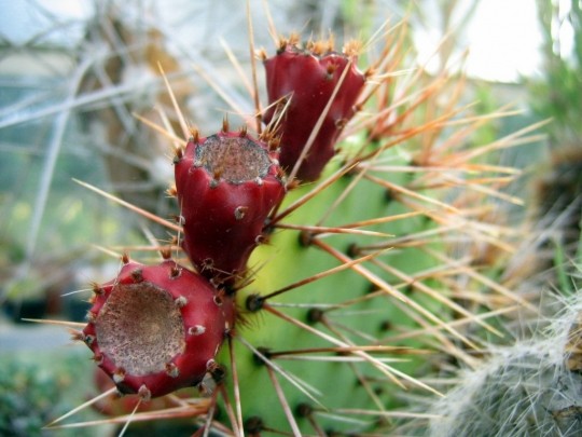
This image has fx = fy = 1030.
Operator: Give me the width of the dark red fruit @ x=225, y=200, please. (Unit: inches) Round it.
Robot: 1
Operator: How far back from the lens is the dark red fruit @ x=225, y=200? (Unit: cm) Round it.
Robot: 27
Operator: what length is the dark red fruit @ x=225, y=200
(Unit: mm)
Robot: 41
